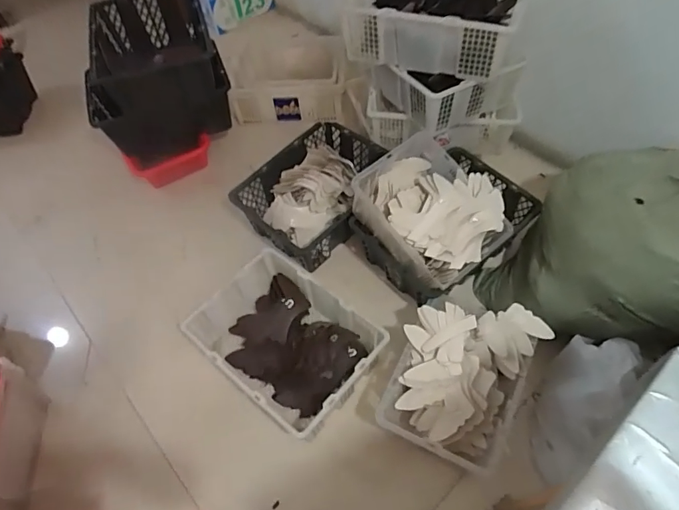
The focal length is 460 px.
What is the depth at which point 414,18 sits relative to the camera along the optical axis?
1143mm

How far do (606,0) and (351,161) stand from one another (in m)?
0.876

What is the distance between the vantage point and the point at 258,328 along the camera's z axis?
1.355 metres

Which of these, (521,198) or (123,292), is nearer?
(521,198)

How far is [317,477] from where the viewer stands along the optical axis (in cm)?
121.1

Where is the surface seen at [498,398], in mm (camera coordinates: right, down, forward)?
(382, 344, 1102)

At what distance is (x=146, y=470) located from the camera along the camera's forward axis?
1.298 meters

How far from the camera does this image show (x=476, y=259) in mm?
1210

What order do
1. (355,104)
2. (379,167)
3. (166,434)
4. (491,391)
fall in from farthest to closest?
(355,104) > (166,434) > (379,167) > (491,391)

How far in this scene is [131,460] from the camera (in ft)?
4.322

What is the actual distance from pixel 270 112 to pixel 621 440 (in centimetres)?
171.4

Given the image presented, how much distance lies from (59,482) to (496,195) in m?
1.401

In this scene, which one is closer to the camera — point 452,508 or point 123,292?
point 452,508

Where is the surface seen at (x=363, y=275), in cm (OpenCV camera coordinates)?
(8.1, 6.8, 152.0)

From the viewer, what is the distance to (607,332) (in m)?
1.143

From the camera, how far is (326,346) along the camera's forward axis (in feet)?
4.222

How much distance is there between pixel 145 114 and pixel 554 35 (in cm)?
131.0

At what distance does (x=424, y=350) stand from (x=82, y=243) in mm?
1740

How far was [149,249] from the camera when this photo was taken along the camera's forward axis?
2.229 m

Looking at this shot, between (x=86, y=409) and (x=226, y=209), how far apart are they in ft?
2.941

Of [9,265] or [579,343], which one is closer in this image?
[579,343]

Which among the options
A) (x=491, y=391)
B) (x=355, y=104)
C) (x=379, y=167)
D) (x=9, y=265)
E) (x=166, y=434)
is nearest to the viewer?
(x=491, y=391)

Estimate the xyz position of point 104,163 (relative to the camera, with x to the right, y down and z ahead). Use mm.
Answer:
(-1092, -424, 2171)
